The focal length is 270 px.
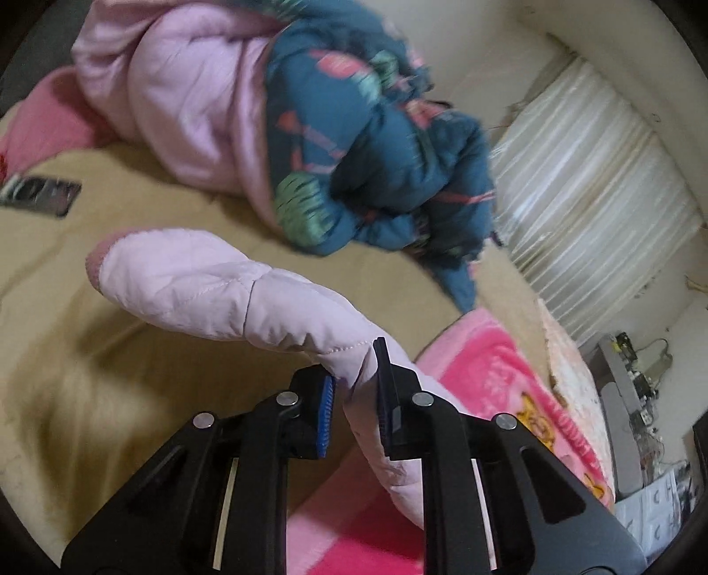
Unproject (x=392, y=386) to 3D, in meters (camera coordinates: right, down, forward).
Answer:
(0.012, 0.033, 0.081)

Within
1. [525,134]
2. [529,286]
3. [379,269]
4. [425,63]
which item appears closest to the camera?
[379,269]

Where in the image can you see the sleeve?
[230,291]

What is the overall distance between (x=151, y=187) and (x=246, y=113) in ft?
0.581

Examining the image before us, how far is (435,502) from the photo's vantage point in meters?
0.039

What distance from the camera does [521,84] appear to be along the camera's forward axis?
1754 mm

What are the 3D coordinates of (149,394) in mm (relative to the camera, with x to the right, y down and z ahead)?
(-168, 94, 164)

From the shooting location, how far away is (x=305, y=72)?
0.289 m

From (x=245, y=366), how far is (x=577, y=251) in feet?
9.222

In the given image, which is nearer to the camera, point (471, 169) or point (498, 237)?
point (471, 169)

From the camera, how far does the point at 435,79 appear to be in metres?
1.768

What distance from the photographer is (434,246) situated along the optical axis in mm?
603

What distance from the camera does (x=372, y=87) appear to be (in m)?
0.361

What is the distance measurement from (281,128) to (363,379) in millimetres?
323

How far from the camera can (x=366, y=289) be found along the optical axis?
0.440 m

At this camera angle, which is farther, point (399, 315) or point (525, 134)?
point (525, 134)

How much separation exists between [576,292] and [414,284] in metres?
2.571

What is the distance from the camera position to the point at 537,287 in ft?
7.360
